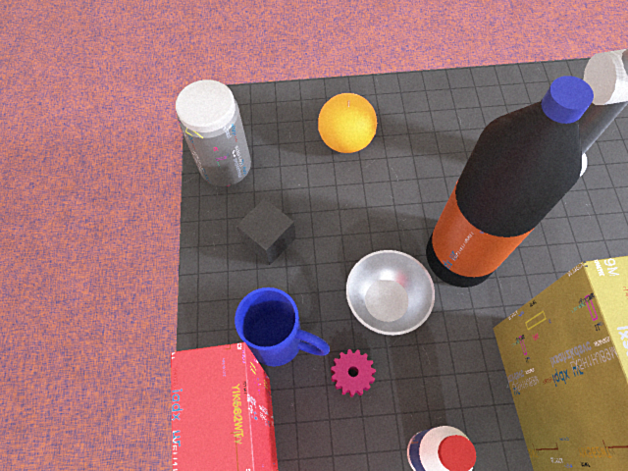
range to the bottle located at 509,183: 0.4 meters
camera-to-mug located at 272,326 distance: 0.6 meters
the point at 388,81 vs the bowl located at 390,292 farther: The point at 388,81
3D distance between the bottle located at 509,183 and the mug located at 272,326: 0.3 meters
